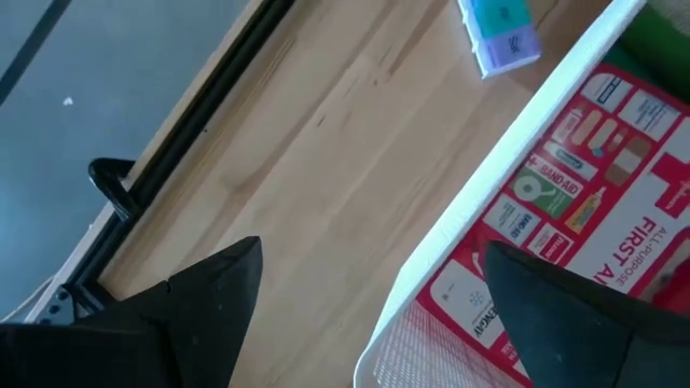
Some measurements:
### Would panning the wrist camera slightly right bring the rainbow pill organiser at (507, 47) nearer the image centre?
Yes

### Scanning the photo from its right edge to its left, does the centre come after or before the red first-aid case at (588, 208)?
After

